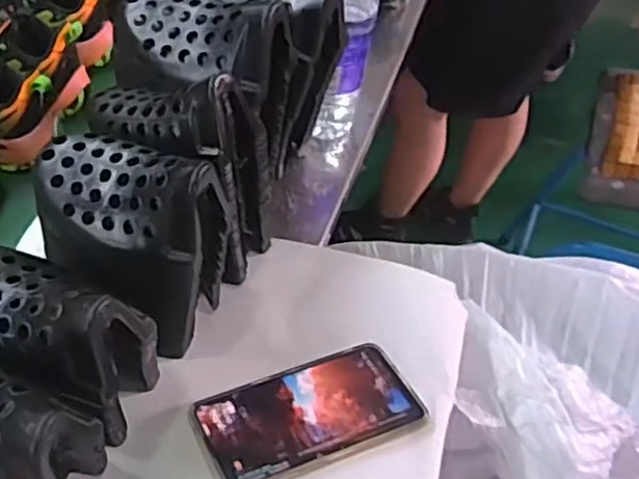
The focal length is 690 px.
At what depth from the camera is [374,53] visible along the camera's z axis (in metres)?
1.074

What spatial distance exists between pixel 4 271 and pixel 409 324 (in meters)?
0.318

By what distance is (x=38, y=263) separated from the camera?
16.67 inches

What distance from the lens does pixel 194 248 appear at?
1.451ft

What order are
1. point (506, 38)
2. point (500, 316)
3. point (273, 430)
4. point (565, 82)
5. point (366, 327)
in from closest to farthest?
point (273, 430)
point (366, 327)
point (500, 316)
point (506, 38)
point (565, 82)

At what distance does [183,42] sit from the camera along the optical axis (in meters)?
0.561

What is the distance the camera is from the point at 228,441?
0.472 m

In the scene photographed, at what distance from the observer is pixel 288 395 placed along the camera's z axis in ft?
1.673

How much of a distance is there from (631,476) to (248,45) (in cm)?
54.5

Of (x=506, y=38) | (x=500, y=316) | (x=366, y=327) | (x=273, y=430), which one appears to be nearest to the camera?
(x=273, y=430)

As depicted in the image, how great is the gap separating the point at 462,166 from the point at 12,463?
1384mm

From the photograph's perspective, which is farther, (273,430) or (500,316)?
(500,316)

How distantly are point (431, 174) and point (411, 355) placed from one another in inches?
38.60

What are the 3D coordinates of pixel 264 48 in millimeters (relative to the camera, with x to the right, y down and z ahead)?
(-47, -147, 542)

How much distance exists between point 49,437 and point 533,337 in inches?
24.92

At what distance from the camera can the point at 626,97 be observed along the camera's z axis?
1267 mm

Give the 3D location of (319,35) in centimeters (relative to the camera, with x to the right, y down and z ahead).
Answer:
(-0.6, -17.3, 61.2)

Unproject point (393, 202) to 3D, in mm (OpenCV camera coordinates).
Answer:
(140, -77, 1545)

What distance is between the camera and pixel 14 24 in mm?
738

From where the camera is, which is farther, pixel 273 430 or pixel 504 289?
pixel 504 289

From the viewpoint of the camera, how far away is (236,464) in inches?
18.10

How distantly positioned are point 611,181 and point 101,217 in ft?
2.956
